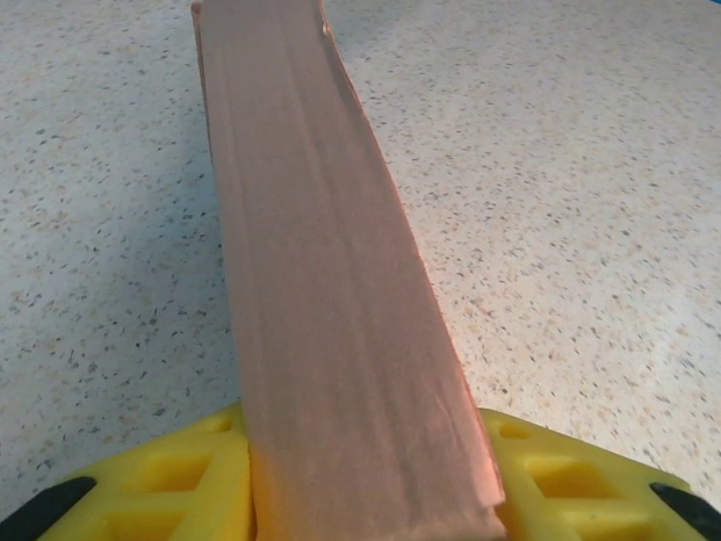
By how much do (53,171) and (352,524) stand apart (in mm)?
253

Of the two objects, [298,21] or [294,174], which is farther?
[298,21]

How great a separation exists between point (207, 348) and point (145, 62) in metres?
0.21

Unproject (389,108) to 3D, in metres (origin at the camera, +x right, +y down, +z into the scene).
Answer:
(0.019, -0.105, 0.291)

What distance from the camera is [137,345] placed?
19.2cm

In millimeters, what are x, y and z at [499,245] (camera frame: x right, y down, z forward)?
(74, -13, 240)

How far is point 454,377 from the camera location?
0.07 metres

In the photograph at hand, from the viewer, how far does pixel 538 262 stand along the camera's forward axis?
0.774ft

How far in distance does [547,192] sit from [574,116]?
0.08 m

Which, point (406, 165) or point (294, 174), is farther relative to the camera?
point (406, 165)

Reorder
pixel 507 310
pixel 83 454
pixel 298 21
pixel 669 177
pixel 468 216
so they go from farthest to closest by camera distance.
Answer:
pixel 669 177 > pixel 468 216 > pixel 507 310 > pixel 83 454 > pixel 298 21

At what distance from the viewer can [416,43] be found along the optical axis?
33.5cm

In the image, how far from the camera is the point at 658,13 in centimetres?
39.7

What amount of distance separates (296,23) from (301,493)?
0.12 meters

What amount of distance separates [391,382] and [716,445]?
0.650 feet

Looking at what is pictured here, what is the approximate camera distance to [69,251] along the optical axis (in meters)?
0.21

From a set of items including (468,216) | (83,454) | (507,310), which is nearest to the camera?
(83,454)

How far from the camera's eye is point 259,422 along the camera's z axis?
0.07 meters

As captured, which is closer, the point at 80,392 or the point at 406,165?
the point at 80,392

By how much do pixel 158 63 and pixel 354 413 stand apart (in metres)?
0.30

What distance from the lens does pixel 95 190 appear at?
0.765 ft

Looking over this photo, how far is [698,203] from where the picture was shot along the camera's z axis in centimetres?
27.1

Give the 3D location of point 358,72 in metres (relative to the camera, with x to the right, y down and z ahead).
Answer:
(-0.002, -0.136, 0.308)
